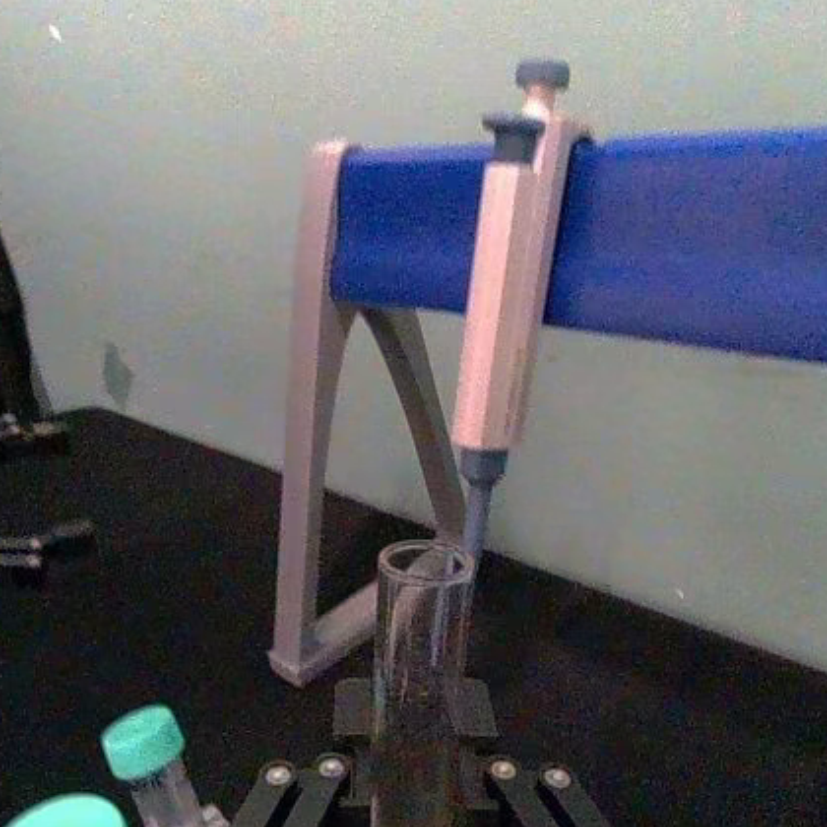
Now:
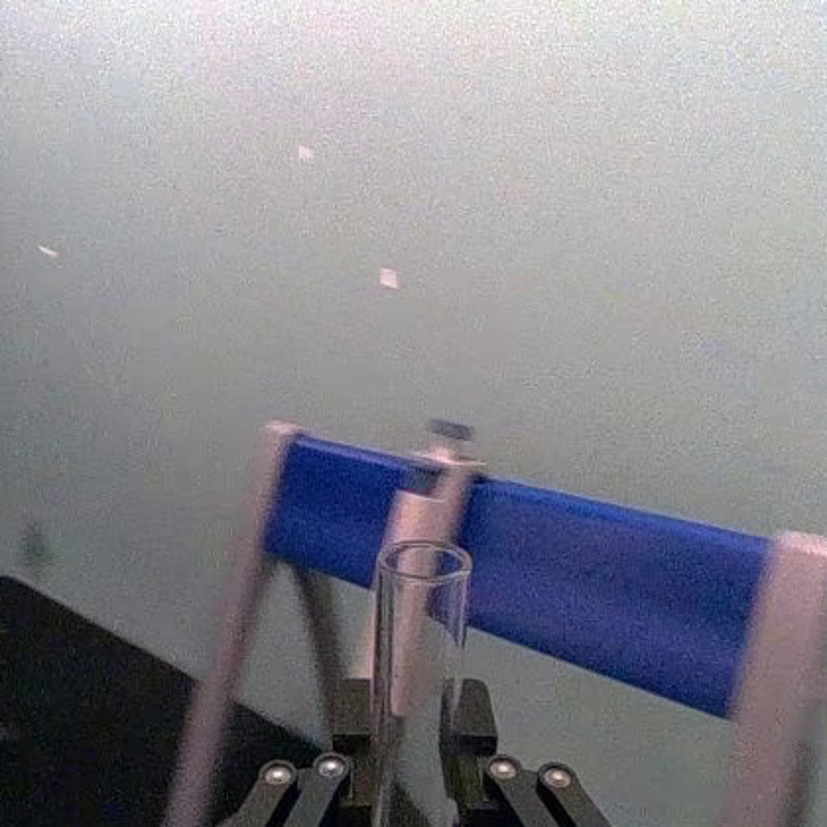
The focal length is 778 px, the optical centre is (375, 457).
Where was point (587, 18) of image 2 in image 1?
out of view
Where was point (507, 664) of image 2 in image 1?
[626, 404]
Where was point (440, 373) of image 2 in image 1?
[518, 60]
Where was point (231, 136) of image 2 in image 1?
out of view
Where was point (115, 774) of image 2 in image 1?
[218, 568]
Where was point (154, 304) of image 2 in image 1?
[179, 63]
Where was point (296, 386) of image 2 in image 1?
[349, 123]
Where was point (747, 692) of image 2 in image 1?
out of view
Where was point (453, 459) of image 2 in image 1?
[550, 114]
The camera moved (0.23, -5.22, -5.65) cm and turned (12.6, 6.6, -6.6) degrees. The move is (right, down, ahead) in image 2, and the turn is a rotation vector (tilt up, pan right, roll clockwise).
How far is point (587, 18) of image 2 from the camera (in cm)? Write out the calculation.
Same point in image 1: out of view, so can't triangulate
Estimated depth ≈ 41.2 cm
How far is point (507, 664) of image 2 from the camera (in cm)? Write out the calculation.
Same point in image 1: (626, 404)
Lens distortion: small
Corrected for the turn = (626, 404) rotated by (-12.6, -6.6, 6.6) degrees = (527, 599)
Parallax in y = 599 - 664 = -65 px
Pixels from centre = 599 - 457 = 142 px
Depth = (focal length × move down - pixels from centre × move ahead) / parallax = (778 × (-5.22) - 142 × (-5.65)) / (-65) = (-4061.16 - (-802.3)) / (-65) = -3258.86 / (-65) = 50.1 cm
